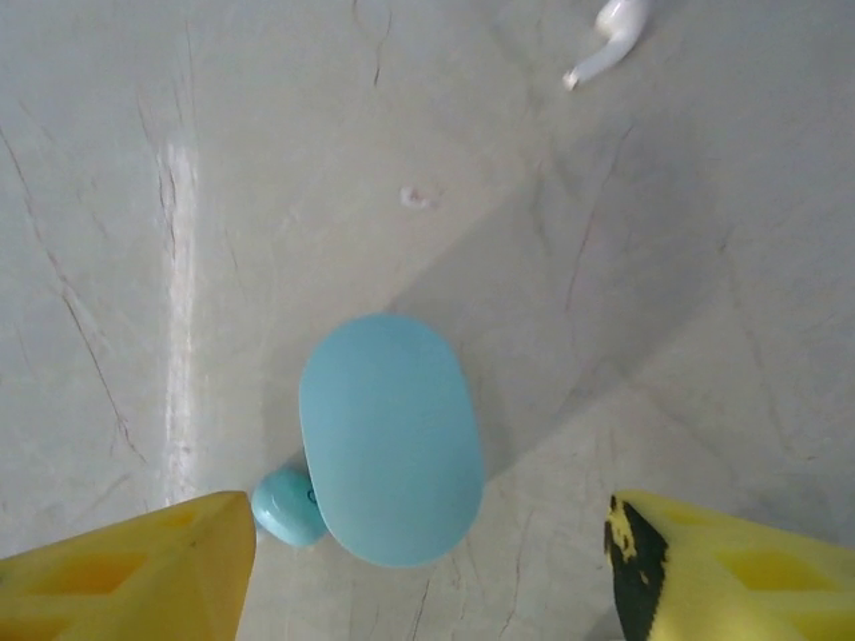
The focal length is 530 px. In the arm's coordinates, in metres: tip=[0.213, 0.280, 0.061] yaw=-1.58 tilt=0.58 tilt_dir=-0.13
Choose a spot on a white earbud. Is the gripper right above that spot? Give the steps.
White earbud: at (608, 34)
Going straight down, the gripper lands at: (420, 492)
Offset right in the picture ~ 0.059 m
Offset up in the picture ~ 0.128 m
Picture right, in the arm's axes = (cos(yaw), sin(yaw)) = (cos(-1.58), sin(-1.58)) = (-0.009, -1.000)
Picture up, in the arm's axes = (-sin(yaw), cos(yaw)) = (1.000, -0.009)
Move = offset right * picture right + offset up * picture up = 0.059 * (-0.009, -1.000) + 0.128 * (1.000, -0.009) = (0.127, -0.060) m
Goal = tip + move = (0.213, 0.280) + (0.127, -0.060) = (0.340, 0.220) m
Distance to move = sqrt(0.127**2 + (-0.060)**2) = 0.140 m
Lined up (within 0.02 m)? 0.140 >= 0.02, so no
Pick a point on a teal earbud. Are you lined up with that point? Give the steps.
Teal earbud: at (287, 506)
Going straight down, the gripper lands at: (420, 492)
Offset right in the picture ~ -0.033 m
Offset up in the picture ~ -0.007 m
Picture right, in the arm's axes = (cos(yaw), sin(yaw)) = (cos(-1.58), sin(-1.58)) = (-0.009, -1.000)
Picture up, in the arm's axes = (-sin(yaw), cos(yaw)) = (1.000, -0.009)
Move = offset right * picture right + offset up * picture up = -0.033 * (-0.009, -1.000) + (-0.007) * (1.000, -0.009) = (-0.007, 0.033) m
Goal = tip + move = (0.213, 0.280) + (-0.007, 0.033) = (0.206, 0.313) m
Distance to move = sqrt((-0.007)**2 + 0.033**2) = 0.034 m
Lined up (within 0.02 m)? 0.034 >= 0.02, so no
